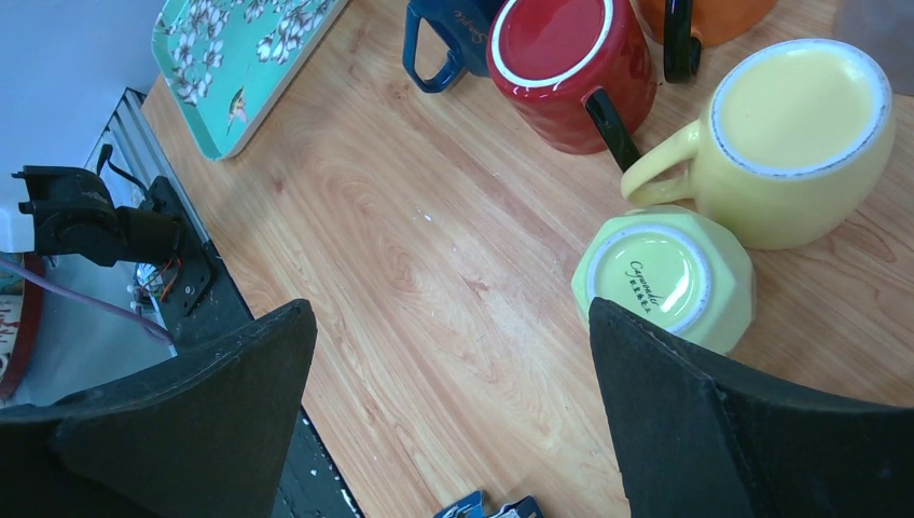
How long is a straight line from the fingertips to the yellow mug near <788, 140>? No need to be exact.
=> 6 inches
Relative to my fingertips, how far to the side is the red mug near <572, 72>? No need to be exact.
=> Right 3 inches
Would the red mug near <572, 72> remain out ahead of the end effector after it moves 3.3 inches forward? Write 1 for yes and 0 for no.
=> 1
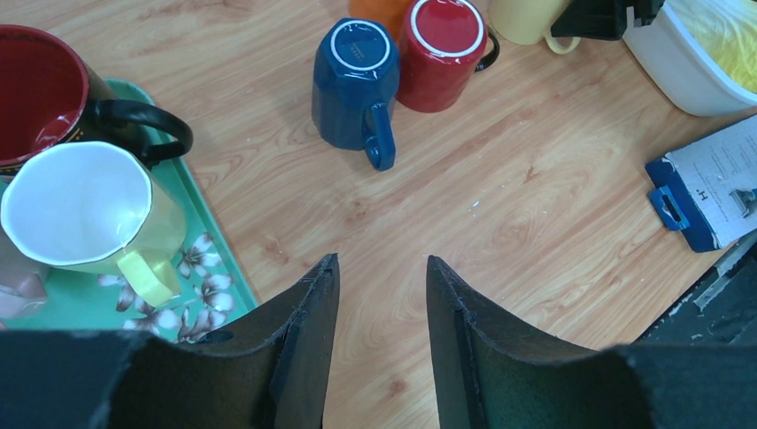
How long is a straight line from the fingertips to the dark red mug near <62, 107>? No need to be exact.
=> 14 inches
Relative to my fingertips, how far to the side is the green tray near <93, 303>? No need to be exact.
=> Left 10 inches
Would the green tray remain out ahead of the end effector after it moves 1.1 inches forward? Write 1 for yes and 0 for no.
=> 1
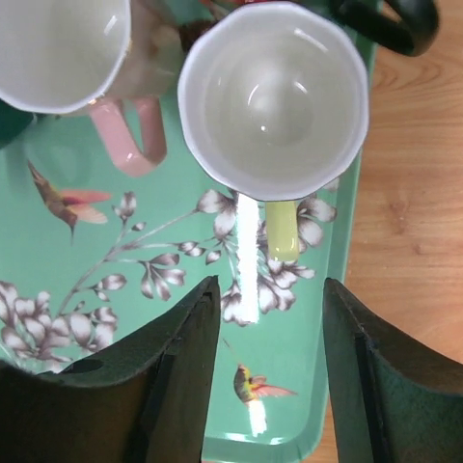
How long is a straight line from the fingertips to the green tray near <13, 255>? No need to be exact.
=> 11 inches
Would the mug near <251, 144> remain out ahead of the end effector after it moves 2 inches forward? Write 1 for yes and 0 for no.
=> 1
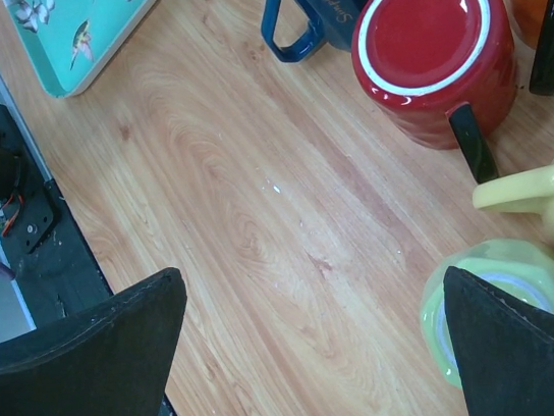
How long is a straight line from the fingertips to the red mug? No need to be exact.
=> 6 inches
